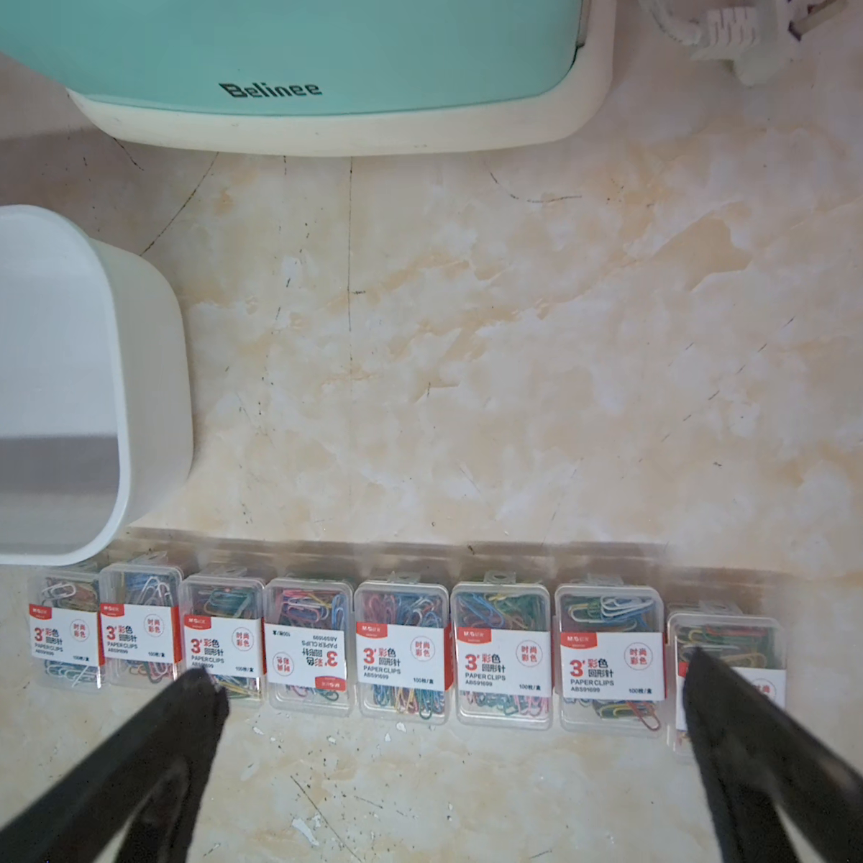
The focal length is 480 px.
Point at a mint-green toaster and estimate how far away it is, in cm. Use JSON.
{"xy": [300, 46], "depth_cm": 17.9}
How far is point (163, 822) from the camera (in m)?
0.081
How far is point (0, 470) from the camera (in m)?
0.320
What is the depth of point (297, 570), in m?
0.293
